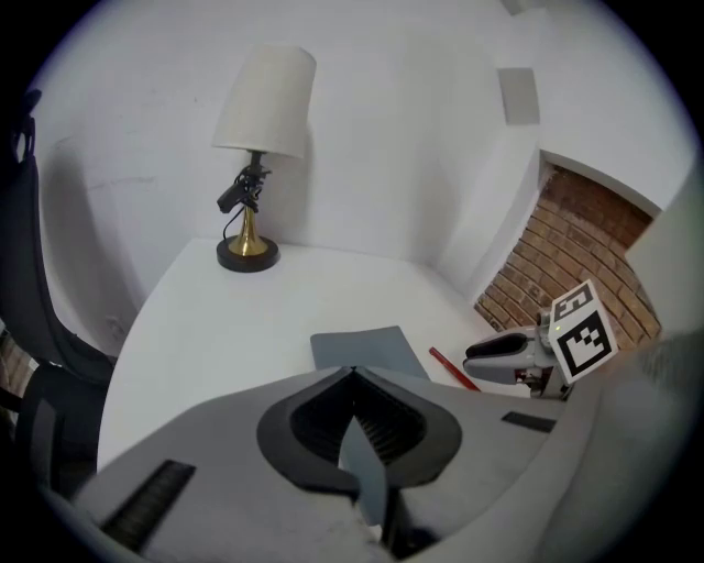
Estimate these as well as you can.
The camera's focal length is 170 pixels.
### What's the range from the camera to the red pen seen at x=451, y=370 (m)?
0.247 metres.

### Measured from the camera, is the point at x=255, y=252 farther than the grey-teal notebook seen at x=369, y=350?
Yes.

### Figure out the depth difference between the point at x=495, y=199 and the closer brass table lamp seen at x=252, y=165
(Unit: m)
0.273 metres.

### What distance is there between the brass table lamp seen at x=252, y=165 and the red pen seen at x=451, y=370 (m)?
0.492 metres.

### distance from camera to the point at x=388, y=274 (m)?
0.479 metres.

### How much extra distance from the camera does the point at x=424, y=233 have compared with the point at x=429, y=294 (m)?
0.118 metres.

